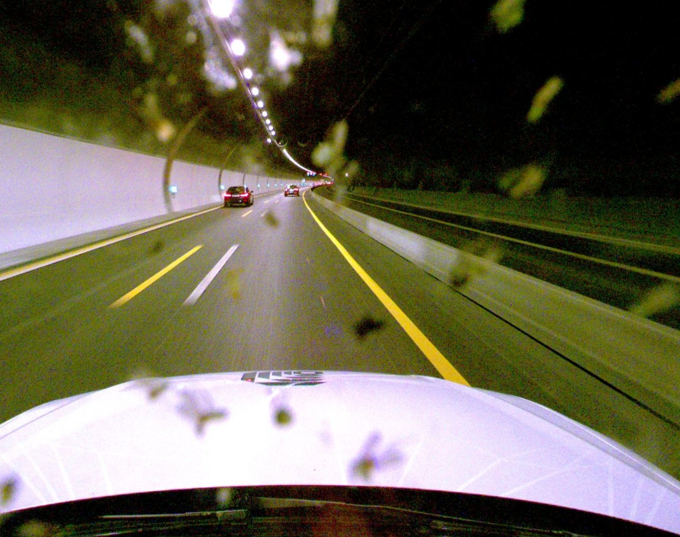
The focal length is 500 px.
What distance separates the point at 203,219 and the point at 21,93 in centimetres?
1139

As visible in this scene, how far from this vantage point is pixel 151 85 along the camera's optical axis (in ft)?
57.5

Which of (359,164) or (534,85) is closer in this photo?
(534,85)

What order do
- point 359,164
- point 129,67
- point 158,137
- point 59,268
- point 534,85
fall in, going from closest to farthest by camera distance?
point 59,268 < point 129,67 < point 534,85 < point 158,137 < point 359,164

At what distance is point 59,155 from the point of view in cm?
1377

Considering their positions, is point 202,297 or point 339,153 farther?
point 339,153

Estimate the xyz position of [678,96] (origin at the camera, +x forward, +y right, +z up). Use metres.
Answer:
(12.86, 8.14, 4.21)

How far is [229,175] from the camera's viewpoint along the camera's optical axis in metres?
52.7

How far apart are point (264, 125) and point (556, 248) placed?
37.6 meters

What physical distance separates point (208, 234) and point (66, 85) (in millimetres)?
5892

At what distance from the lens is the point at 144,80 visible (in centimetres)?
1660

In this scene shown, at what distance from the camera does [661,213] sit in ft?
46.9

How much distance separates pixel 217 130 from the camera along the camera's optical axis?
33.3m

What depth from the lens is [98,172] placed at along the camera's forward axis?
17.0 m

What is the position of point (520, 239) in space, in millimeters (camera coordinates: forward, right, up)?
(13939, 4632, 820)

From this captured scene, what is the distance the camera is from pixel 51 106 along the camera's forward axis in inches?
478

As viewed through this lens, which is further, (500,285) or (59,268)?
(59,268)

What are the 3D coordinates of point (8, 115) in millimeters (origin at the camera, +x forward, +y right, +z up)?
(10542, -7841, 3485)

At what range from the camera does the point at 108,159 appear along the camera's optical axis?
17.7 meters

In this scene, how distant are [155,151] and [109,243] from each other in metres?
12.3

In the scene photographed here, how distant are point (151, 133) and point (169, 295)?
16.9 meters

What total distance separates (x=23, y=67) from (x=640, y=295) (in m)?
12.4

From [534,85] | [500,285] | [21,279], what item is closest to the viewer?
[500,285]
